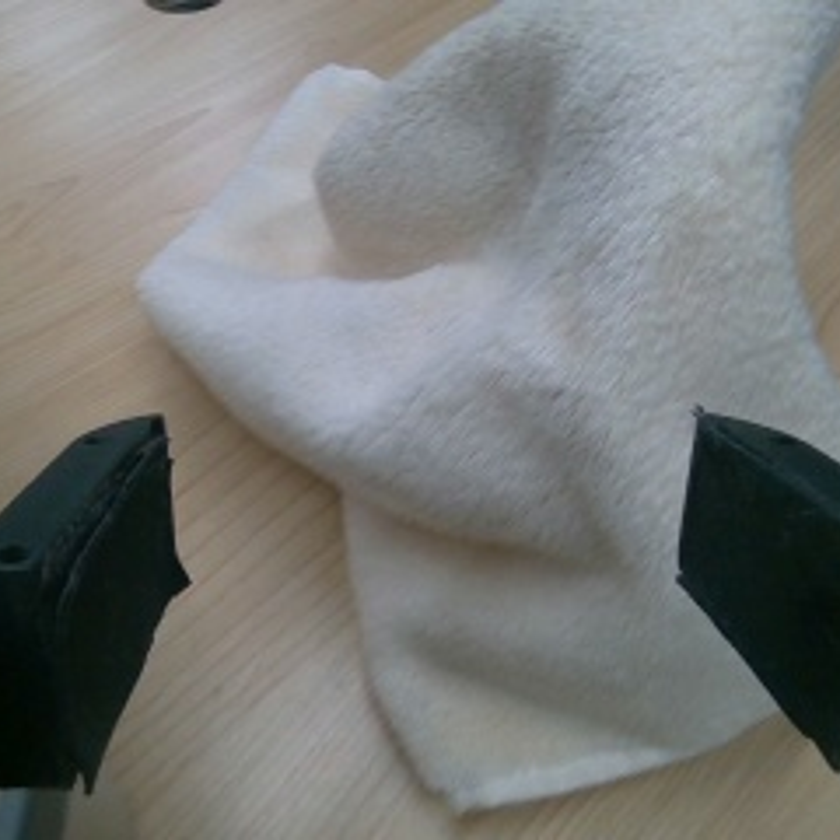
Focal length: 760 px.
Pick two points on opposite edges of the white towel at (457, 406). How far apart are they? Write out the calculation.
Real span ≈ 14.6 cm
Edges: (239, 418), (836, 387)
Apparent span = √((836 − 239)² + (418 − 387)²) = 598 px
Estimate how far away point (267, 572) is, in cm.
21.7
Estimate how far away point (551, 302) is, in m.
0.168
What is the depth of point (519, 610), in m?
0.182
